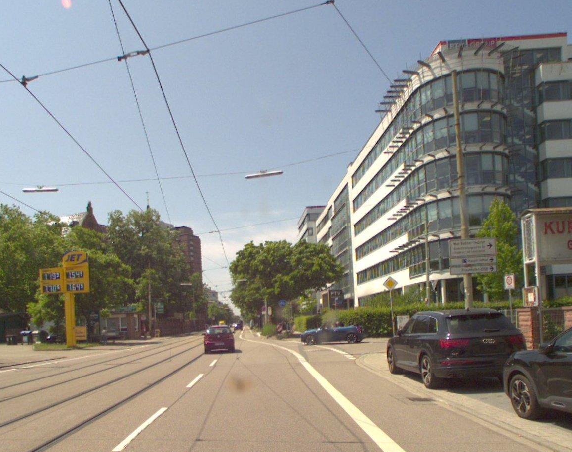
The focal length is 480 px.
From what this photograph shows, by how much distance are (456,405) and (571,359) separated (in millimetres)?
2865

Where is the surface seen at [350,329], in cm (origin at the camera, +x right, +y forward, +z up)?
(365, 2785, -587)

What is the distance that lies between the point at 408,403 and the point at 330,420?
236cm

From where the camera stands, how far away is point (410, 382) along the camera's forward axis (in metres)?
11.9

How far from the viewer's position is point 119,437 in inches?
242

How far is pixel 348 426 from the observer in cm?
693

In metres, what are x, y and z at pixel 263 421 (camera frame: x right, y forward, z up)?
(-0.36, 7.22, -3.03)

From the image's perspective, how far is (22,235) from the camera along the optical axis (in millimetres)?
57951

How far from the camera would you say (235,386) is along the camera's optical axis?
37.7ft

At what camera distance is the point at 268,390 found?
35.7ft

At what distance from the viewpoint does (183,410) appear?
819 centimetres

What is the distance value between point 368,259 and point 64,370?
4347cm

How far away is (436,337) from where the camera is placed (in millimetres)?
10530

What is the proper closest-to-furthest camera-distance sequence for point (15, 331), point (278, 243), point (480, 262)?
point (480, 262) → point (278, 243) → point (15, 331)

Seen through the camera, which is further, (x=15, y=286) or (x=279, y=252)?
(x=15, y=286)

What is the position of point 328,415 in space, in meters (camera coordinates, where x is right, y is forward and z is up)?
(0.71, 7.82, -3.13)

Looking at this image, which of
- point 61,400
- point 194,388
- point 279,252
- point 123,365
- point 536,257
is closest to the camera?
point 61,400

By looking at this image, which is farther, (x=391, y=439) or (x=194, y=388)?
(x=194, y=388)

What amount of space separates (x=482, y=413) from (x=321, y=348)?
18.2 m

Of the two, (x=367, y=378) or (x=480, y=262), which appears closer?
(x=367, y=378)

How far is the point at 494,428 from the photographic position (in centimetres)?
689

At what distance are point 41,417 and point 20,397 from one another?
3560 mm

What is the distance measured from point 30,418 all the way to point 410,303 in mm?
30634
